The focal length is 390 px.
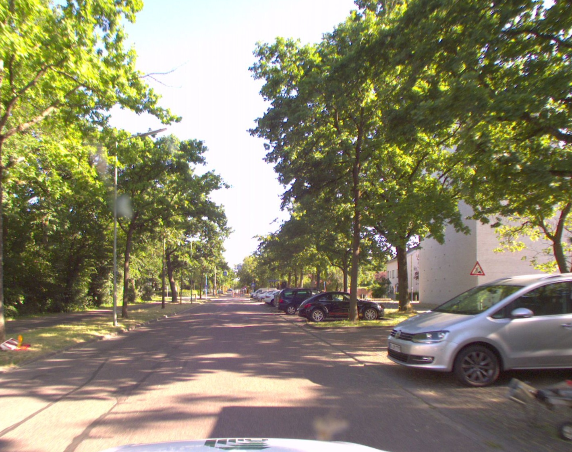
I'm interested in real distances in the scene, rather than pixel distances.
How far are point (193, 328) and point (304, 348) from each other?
747cm

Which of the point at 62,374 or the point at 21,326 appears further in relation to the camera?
the point at 21,326

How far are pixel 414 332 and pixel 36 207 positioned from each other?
21.5 m

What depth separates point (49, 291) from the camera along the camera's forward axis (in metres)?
25.2

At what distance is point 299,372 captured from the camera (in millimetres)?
7081

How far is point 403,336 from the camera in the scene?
22.5ft

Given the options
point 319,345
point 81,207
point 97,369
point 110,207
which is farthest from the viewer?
point 81,207

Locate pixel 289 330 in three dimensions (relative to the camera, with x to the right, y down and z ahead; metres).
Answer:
(0.06, 3.98, 14.93)

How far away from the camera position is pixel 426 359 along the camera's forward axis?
6.34 meters

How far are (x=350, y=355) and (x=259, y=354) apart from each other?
2.12m

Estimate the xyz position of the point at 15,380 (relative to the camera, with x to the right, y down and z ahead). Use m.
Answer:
(-4.90, 2.71, 6.13)

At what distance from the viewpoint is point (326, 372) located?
705 centimetres

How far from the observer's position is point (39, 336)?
11.1 meters

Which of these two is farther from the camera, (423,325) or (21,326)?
(21,326)

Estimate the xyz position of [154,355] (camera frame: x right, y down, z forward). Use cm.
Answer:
(-326, 312, 897)

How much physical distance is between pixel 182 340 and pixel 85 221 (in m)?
13.0

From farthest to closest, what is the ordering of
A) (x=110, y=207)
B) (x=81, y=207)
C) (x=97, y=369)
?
(x=81, y=207)
(x=110, y=207)
(x=97, y=369)

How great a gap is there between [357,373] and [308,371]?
873 mm

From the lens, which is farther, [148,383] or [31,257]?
[31,257]

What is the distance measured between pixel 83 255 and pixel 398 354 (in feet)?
78.1

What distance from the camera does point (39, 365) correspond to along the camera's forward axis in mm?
7698

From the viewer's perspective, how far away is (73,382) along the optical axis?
610 centimetres

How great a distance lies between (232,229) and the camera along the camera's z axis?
177 ft
